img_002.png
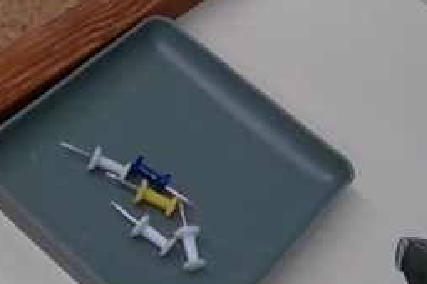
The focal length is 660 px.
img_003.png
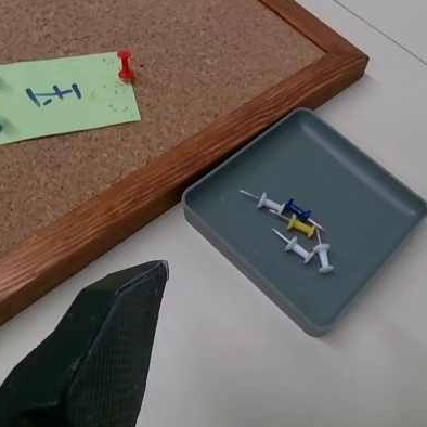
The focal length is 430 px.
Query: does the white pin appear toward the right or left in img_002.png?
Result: Left.
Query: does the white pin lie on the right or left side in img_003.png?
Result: Right.
